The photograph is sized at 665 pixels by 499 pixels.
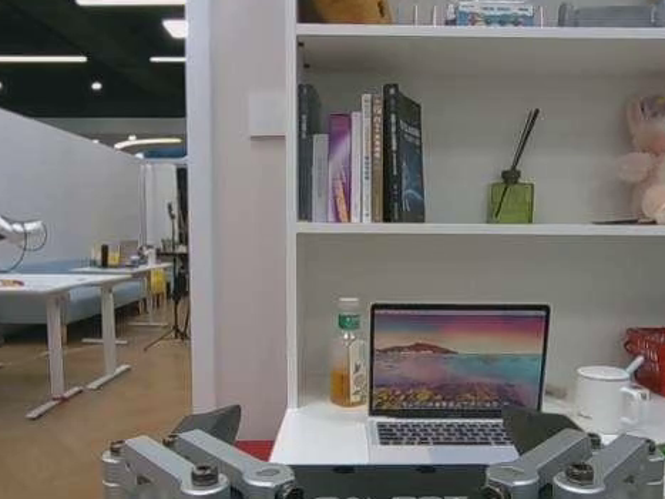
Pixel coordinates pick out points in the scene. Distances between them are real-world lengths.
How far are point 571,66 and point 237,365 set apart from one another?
96.4 centimetres

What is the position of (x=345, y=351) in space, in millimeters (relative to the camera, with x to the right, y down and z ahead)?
(24, 192, 1040)

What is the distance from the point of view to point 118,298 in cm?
592.8

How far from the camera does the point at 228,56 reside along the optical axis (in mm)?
1259

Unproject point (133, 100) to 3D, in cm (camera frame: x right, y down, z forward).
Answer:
(-228.2, -169.7, 656.7)

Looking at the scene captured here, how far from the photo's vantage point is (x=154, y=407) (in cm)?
338.2

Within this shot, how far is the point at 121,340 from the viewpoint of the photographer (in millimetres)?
5187

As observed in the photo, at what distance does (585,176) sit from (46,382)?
3.891 metres

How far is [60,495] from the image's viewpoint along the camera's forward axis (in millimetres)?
2267

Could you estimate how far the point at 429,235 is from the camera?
1.249m

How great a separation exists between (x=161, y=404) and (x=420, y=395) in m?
2.871

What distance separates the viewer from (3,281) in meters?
3.665

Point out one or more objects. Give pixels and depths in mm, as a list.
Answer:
- orange bottle [345,357]: 1039 mm

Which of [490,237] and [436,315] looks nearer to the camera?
[436,315]

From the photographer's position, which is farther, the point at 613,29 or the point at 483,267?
the point at 483,267

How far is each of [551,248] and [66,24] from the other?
543.1cm

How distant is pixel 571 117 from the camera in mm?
1228
